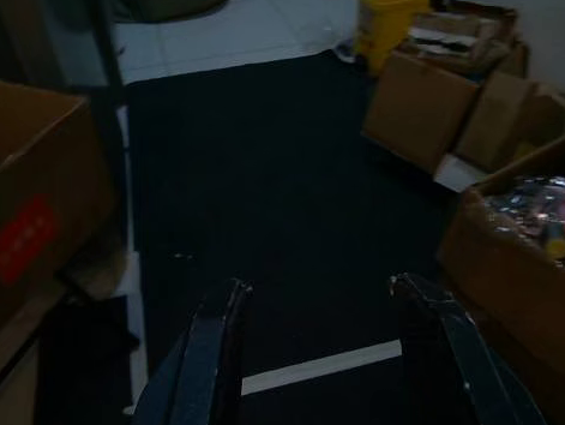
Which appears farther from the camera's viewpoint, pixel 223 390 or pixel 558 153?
pixel 558 153

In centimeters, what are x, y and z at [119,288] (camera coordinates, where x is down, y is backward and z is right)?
(17.4, -113.0, -37.0)

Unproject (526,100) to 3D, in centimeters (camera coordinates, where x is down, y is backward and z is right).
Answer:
(-24.2, -107.6, 52.7)

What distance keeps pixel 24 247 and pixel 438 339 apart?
2.002 ft

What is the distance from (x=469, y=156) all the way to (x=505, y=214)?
446 mm

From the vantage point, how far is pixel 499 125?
112.2cm

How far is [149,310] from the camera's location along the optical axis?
1081mm

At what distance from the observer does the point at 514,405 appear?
0.071 meters

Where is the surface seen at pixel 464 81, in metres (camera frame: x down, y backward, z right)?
(-0.308, -1.172, 0.429)

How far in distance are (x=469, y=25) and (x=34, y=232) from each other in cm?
104.6

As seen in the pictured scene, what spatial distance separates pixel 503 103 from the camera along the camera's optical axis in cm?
111.4

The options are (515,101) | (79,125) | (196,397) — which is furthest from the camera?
(515,101)

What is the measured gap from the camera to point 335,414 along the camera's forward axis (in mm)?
887

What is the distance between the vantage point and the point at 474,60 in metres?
1.173

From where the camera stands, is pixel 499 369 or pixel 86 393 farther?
pixel 86 393

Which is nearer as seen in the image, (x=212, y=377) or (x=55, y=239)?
(x=212, y=377)

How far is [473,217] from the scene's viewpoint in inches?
31.66

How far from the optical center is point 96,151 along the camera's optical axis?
679 millimetres

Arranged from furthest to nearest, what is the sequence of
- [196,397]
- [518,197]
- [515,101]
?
[515,101] → [518,197] → [196,397]

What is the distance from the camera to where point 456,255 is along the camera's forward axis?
2.905 ft

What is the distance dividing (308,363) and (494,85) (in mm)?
746

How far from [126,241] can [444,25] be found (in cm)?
93.9
